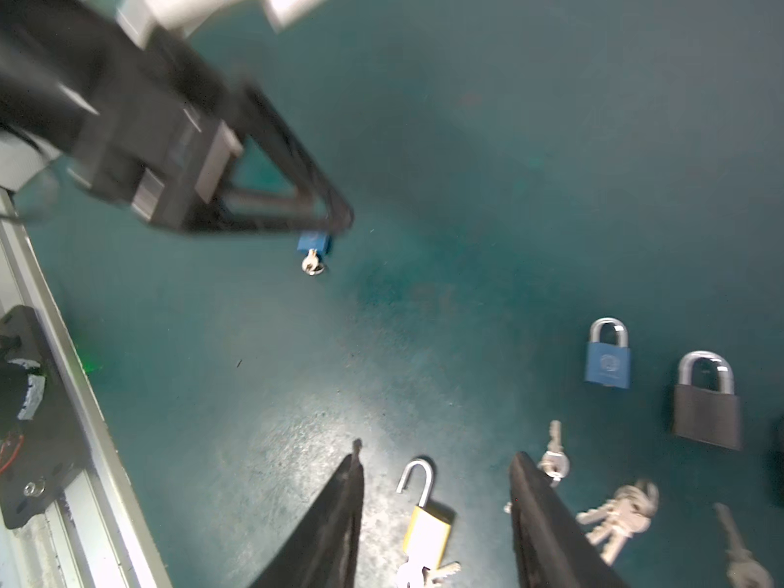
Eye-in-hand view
### Trimming the image upward from its lower edge, which of the silver shackle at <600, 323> or the brass padlock at <427, 535> is the last to be trimmed off?
the silver shackle

### Going sideways from the right border of the picture to the brass padlock at <427, 535>, would the path cross the silver key at <740, 568>'s horizontal position?
yes

### Suppose the robot spins its wrist half a turn around the camera's viewing axis. Would the silver key at <740, 568> then appear right or left of the silver shackle?
left

### If I tell you to grab whichever is farther left in the image, which do you take, the blue padlock at <606, 358> or the brass padlock at <427, 535>?
the brass padlock

### If you stood where the camera is, facing the same way, which way, left or right, would you turn your head to look straight at the silver shackle?
right

